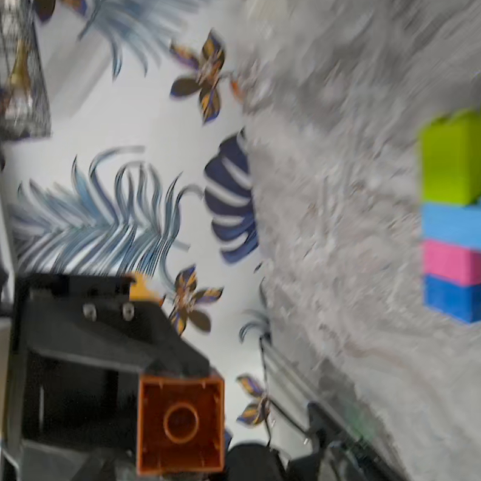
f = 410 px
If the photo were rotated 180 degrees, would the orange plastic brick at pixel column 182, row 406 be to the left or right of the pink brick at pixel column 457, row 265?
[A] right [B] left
A

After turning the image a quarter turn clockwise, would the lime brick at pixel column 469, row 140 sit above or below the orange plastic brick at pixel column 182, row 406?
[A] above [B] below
B

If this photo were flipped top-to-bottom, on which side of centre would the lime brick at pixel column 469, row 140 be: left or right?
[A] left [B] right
B

